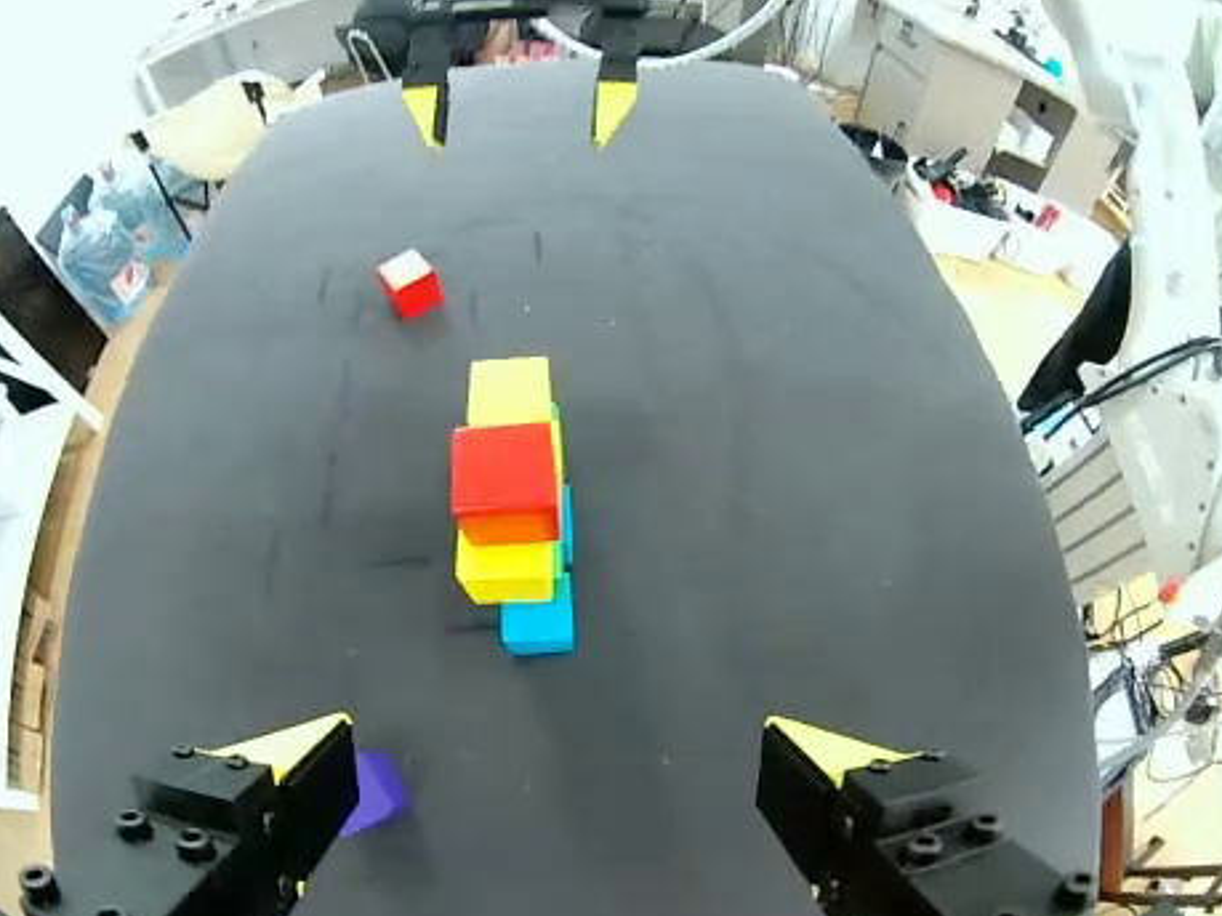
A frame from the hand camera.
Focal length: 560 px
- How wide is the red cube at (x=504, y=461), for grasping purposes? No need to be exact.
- About 3 cm.
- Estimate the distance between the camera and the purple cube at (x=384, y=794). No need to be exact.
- The camera is 21 cm from the purple cube at (x=384, y=794).
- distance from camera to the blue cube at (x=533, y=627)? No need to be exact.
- Close to 24 cm.
